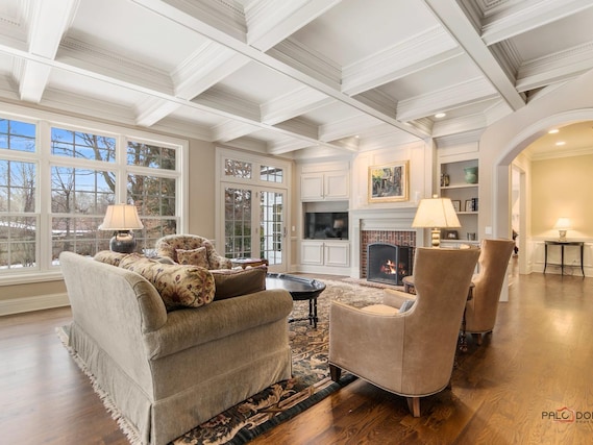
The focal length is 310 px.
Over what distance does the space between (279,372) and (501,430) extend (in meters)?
1.36

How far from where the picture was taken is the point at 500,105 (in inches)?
169

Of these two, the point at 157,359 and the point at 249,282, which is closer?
the point at 157,359

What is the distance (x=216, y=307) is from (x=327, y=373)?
3.59 feet

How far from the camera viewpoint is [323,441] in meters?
1.65

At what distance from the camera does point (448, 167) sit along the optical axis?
223 inches

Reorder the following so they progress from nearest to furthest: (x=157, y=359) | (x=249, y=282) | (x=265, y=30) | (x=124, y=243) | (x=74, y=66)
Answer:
1. (x=157, y=359)
2. (x=249, y=282)
3. (x=265, y=30)
4. (x=74, y=66)
5. (x=124, y=243)

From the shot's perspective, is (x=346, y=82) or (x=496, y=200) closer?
(x=346, y=82)

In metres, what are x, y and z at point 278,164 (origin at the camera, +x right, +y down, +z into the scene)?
(-0.39, -1.31, 7.11)

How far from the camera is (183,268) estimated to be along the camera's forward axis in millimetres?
1813

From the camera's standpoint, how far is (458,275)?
1758 mm

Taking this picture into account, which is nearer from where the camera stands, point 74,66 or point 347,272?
point 74,66

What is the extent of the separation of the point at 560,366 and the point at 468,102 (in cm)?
299

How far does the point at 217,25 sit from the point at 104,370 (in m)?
2.63

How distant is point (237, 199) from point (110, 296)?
15.2ft

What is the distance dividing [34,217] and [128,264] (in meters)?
3.28

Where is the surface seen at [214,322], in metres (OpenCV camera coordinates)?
(-0.46, 0.56, 1.78)

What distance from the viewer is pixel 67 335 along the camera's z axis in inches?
127

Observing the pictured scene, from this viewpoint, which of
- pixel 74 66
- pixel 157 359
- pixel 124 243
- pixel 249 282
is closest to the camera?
pixel 157 359

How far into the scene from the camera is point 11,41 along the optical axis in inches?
112

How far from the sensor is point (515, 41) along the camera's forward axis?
2873 millimetres

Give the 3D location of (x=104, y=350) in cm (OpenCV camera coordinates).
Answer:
(-133, 89, 225)

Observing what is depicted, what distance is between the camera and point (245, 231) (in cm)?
652
